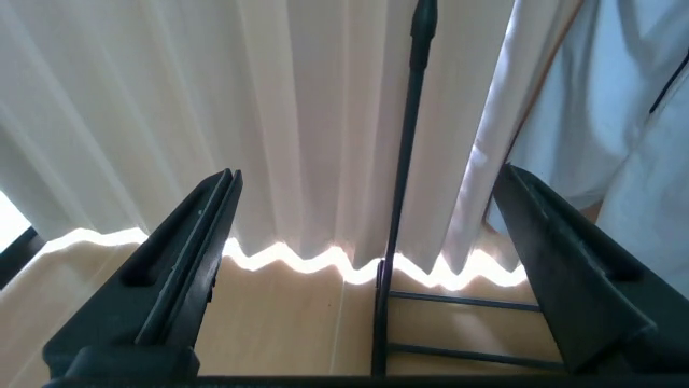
The surface at (407, 231) or the surface at (195, 83): which one is farther away from the camera?
I'd go with the surface at (407, 231).
Estimate how far from the lens the surface at (526, 78) is.
The depth is 25.5 inches.
Please tell me the depth of the surface at (486, 86) as seen from the camera.
26.9 inches from the camera.
